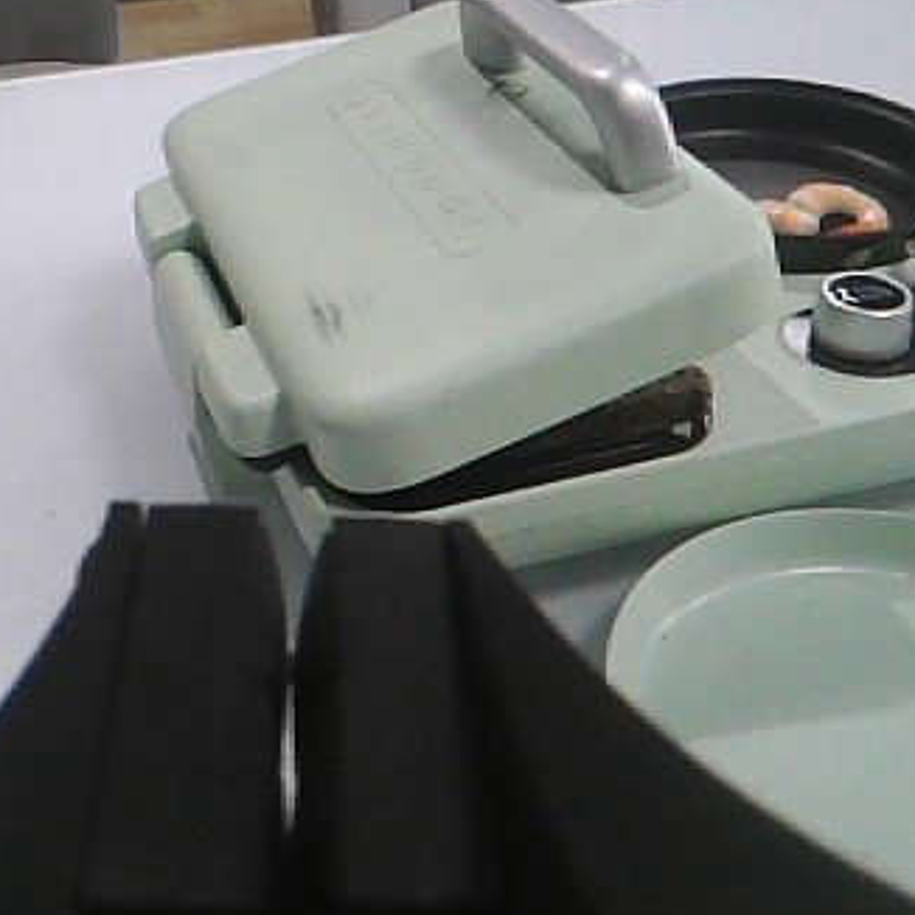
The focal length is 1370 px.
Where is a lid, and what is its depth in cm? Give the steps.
Pixel: (456, 251)
Opposite edges: (168, 355), (669, 134)
Span in the image = √((669 - 168)² + (355 - 134)²) = 548 px
True span ≈ 19.9 cm
Distance = focal length · true span / span in the image = 1370 · 19.9 / 548 = 49.7 cm
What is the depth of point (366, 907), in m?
0.075
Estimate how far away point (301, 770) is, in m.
0.091
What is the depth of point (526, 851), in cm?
7.5
